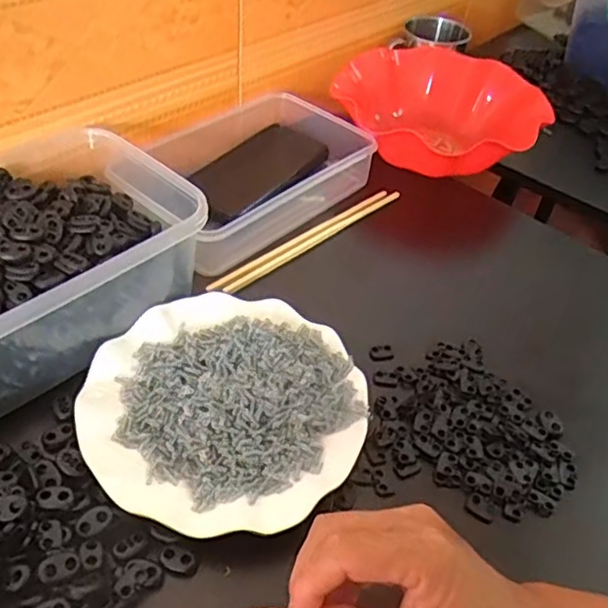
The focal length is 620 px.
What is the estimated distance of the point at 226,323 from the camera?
460 millimetres

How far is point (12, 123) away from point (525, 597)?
47.0 centimetres

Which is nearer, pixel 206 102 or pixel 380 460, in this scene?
pixel 380 460

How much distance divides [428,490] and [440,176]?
36.0 cm

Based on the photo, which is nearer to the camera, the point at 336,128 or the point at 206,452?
the point at 206,452

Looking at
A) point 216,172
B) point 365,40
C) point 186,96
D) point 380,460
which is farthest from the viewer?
point 365,40

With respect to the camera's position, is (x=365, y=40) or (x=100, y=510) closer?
(x=100, y=510)

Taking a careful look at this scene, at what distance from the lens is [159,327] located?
45.7 centimetres

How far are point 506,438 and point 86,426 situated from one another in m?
0.277

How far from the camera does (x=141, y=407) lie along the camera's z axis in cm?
40.6

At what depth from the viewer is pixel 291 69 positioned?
0.683 m

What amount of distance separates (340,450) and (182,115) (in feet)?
1.225

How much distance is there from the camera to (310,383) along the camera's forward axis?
1.366ft

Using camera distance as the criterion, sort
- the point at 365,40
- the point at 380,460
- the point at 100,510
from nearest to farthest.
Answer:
the point at 100,510, the point at 380,460, the point at 365,40

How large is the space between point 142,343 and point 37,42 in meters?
0.237

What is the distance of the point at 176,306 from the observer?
1.537 ft

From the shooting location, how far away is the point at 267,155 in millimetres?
676

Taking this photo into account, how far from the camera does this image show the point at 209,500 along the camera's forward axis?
1.191 ft

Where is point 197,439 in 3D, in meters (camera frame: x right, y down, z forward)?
(-0.066, 0.084, 0.382)

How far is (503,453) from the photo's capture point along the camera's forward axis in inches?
16.34

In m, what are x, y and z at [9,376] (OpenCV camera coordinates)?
(-0.191, 0.047, 0.400)

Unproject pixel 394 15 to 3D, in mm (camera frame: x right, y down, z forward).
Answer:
(116, -369, 791)

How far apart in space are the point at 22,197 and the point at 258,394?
0.804ft
